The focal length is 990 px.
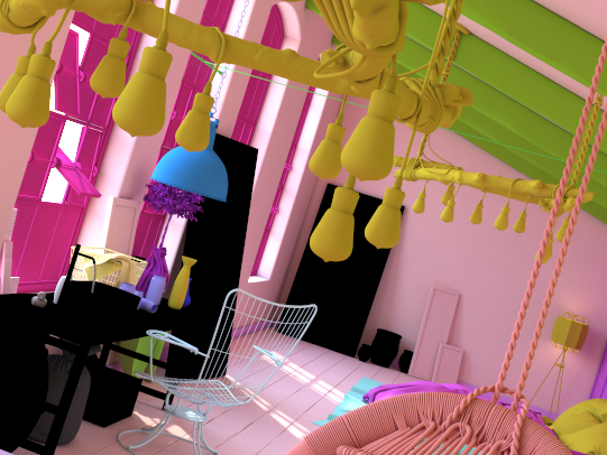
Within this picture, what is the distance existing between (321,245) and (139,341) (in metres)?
5.87

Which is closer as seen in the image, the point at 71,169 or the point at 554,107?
the point at 71,169

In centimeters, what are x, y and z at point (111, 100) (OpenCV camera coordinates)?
(-137, -91, 709)

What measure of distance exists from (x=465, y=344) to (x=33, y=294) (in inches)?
340

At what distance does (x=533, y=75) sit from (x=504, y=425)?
6722 mm

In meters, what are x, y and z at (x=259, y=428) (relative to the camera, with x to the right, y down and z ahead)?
(-0.35, 1.62, 8.03)

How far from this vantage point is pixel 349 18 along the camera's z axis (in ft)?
5.70

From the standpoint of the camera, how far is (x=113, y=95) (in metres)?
2.90

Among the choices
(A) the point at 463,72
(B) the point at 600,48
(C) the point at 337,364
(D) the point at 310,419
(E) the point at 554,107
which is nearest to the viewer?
(B) the point at 600,48

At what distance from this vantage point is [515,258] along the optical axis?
13.7 meters

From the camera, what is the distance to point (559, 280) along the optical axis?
1358 centimetres

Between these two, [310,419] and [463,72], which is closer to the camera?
[310,419]

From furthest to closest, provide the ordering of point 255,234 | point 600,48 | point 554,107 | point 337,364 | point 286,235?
point 286,235
point 337,364
point 255,234
point 554,107
point 600,48

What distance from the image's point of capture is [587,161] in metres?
9.98

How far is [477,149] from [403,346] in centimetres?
295

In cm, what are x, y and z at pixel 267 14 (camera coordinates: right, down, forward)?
(-34, -201, 935)

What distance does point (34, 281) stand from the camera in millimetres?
6788

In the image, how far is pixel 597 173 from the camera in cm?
996

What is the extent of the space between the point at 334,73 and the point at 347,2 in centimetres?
39

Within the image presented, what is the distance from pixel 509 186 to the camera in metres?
7.26

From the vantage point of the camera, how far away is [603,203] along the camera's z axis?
1171 centimetres

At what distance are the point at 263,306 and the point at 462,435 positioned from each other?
38.0 ft

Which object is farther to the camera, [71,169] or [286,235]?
[286,235]
